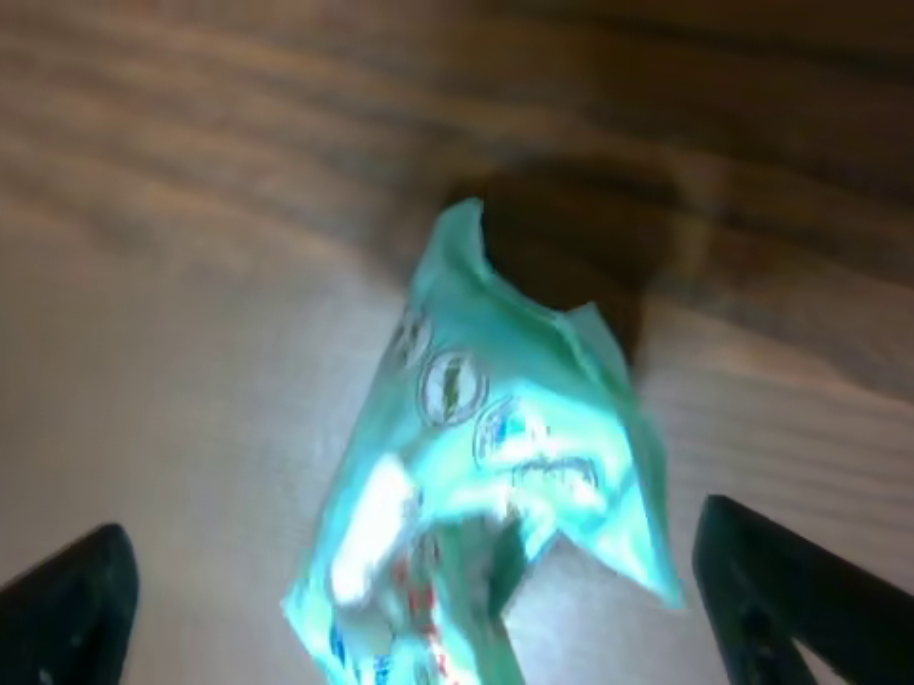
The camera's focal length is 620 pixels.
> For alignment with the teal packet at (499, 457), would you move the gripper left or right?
Right for the teal packet at (499, 457).
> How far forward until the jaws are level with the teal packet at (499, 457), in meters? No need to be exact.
0.01 m more.
